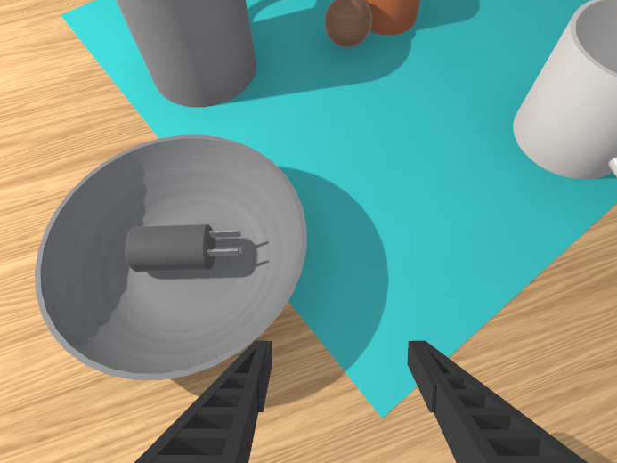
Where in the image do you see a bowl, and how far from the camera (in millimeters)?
(177, 304), 253 millimeters

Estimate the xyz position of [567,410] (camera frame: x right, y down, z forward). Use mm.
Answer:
(140, 97, 223)

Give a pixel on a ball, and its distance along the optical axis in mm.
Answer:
(348,20), 328 mm

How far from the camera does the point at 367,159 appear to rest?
0.304 metres

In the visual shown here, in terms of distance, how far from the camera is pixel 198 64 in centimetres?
29.8

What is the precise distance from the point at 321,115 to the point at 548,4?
24.6 cm

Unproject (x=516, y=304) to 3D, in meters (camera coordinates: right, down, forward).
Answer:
(0.126, 0.045, 0.251)

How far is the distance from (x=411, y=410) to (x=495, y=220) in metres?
0.136

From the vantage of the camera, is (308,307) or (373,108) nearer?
(308,307)

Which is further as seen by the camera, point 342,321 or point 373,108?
point 373,108

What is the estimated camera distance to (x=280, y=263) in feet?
0.811

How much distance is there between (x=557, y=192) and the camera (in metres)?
0.286

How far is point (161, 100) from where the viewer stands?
33.8 cm

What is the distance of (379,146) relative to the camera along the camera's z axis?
1.015 ft

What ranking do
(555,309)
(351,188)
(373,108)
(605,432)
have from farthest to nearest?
(373,108), (351,188), (555,309), (605,432)

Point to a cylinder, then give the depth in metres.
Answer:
[392, 11], 0.346 metres

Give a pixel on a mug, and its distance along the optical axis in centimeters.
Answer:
(582,97), 24.3 centimeters

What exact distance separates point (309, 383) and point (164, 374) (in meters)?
0.080

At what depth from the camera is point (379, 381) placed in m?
0.232

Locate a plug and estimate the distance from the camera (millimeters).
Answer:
[176, 247], 242 millimeters

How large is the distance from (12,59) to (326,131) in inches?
11.45

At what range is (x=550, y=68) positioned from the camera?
10.28 inches
